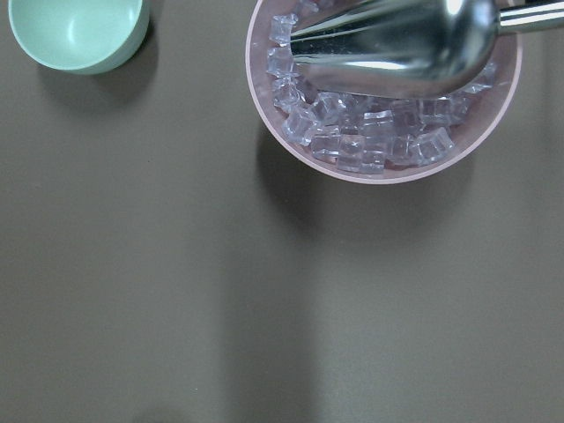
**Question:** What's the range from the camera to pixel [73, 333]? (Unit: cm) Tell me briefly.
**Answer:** The picture puts pixel [73, 333] at a depth of 41.1 cm.

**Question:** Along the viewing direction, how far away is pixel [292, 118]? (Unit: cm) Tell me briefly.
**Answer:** The range from the camera to pixel [292, 118] is 33.4 cm.

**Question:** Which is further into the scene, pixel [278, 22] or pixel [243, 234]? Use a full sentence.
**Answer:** Comparing pixel [278, 22] with pixel [243, 234], the object at greater depth is pixel [243, 234].

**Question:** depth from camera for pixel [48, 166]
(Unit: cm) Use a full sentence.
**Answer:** From where the picture was taken, pixel [48, 166] is about 42.6 cm away.

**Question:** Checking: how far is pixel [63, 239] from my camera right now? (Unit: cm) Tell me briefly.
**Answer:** Measured from the camera, pixel [63, 239] is 41.9 cm away.

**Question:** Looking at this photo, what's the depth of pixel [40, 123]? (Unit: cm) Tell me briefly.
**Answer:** Pixel [40, 123] is at a depth of 43.0 cm.

